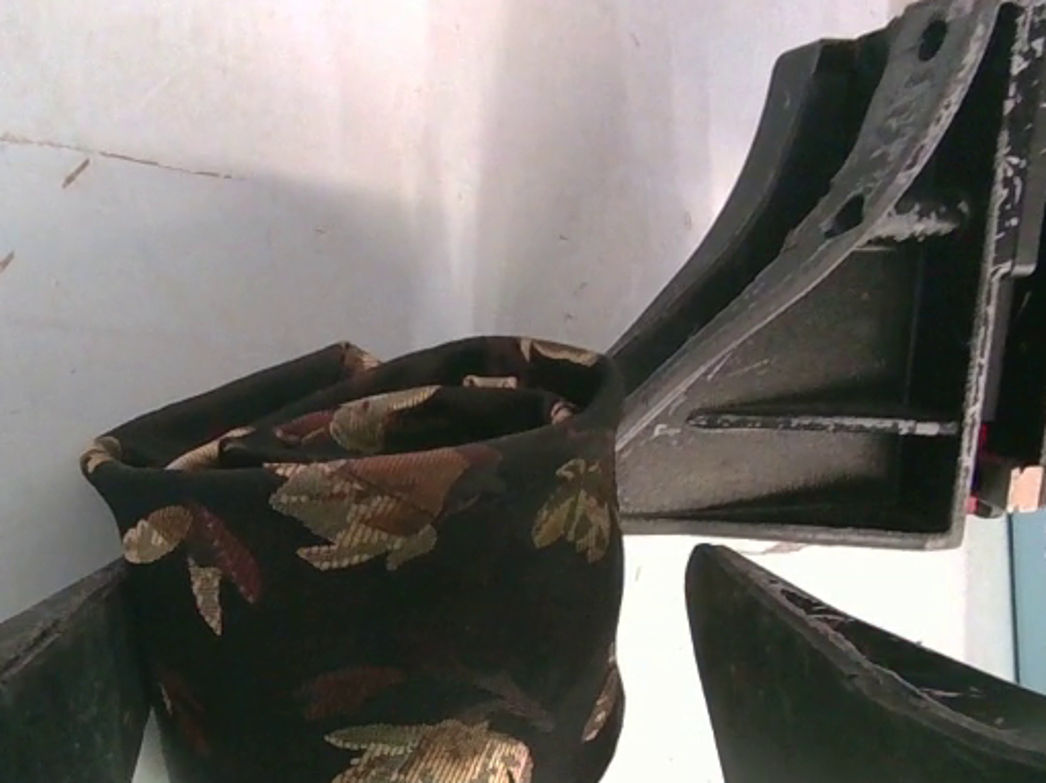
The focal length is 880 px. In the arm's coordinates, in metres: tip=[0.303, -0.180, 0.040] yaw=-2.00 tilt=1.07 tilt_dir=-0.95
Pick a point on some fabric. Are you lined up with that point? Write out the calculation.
Fabric: at (361, 503)
Where the gripper would land if lowered vertically: (428, 563)
Error right in the picture ≈ -0.028 m
Error up in the picture ≈ 0.013 m
Picture right, in the arm's axes = (cos(yaw), sin(yaw)) = (cos(-2.00), sin(-2.00)) = (-0.416, -0.909)
Picture up, in the arm's axes = (-sin(yaw), cos(yaw)) = (0.909, -0.416)
Move = error right · picture right + error up · picture up = -0.028 · (-0.416, -0.909) + 0.013 · (0.909, -0.416) = (0.023, 0.020) m
Goal = tip + move = (0.303, -0.180) + (0.023, 0.020) = (0.326, -0.160) m
Distance to move = √(0.023² + 0.020²) = 0.030 m
Lined up (within 0.02 m)? 0.030 ≥ 0.02, so no
